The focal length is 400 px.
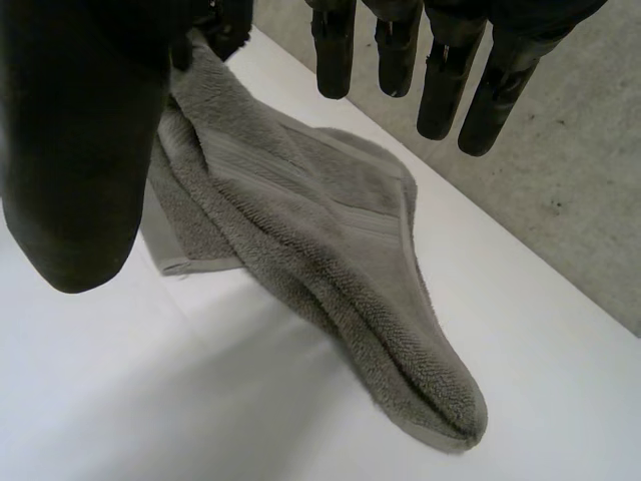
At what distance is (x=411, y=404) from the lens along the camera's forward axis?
298 millimetres

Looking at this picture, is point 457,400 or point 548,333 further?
point 548,333

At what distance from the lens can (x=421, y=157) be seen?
0.695m

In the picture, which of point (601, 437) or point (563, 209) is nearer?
point (601, 437)

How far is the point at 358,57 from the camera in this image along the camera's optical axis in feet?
2.395

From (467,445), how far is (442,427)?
2.5 cm

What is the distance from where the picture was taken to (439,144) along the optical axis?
26.48 inches

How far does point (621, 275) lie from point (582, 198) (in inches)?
4.67

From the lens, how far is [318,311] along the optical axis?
1.060 ft

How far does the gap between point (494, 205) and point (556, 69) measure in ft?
0.689

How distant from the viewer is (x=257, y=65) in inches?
28.00

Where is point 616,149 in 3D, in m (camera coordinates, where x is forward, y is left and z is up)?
(0.523, -0.401, 0.117)

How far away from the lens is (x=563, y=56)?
1.763ft

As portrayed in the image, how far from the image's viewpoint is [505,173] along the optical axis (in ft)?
2.020

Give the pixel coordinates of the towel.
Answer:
(321, 230)

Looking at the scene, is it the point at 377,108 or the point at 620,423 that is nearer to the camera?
the point at 620,423

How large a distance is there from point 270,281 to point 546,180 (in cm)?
47.3

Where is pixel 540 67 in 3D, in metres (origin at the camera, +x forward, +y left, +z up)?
(0.556, -0.318, 0.241)
